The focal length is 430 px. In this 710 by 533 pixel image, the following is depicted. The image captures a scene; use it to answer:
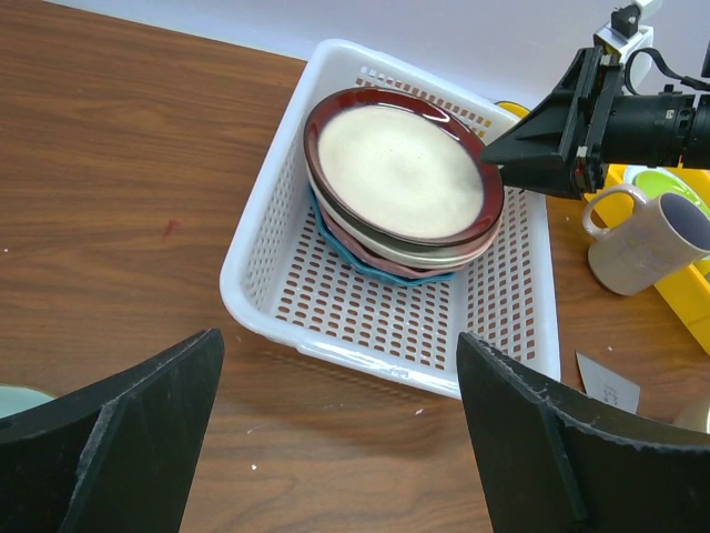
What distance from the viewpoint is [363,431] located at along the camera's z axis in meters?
0.37

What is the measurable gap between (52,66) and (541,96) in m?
0.70

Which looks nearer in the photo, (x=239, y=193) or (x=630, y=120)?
(x=630, y=120)

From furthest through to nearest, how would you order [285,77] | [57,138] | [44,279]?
[285,77] > [57,138] > [44,279]

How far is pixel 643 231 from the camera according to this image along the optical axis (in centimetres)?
50.1

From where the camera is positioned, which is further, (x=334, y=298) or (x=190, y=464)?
(x=334, y=298)

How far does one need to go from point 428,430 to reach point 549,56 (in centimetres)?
60.7

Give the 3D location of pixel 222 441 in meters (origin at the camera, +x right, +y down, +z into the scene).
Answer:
(-0.106, 0.130, 0.327)

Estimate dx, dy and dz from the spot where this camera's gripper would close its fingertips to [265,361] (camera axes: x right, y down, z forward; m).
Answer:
(-0.074, 0.053, 0.220)

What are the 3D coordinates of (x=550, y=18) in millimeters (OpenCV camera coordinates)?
(274, -365, 621)

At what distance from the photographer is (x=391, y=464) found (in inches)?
14.21

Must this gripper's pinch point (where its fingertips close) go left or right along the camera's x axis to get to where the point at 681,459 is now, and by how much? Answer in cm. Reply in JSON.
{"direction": "right", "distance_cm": 4.3}

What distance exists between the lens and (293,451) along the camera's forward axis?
13.40 inches

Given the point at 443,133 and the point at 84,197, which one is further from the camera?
the point at 443,133

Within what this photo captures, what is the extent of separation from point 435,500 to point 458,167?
315 mm

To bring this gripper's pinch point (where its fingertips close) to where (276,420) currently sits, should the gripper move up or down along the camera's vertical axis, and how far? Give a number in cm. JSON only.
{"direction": "down", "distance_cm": 9.6}

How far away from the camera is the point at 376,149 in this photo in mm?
421

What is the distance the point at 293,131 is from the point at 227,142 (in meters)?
0.14

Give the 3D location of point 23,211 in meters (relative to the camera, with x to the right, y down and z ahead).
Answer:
(-0.286, -0.049, 0.361)

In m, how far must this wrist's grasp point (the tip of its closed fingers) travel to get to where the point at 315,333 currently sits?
0.14

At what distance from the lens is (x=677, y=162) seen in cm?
34.4

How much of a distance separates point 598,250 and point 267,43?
526 millimetres

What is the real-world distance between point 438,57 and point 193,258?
0.49 metres

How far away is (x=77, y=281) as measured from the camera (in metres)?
0.35

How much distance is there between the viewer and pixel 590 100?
358 mm

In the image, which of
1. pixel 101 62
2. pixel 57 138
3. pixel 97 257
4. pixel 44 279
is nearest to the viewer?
pixel 44 279

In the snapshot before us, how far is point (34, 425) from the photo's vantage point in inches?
2.77
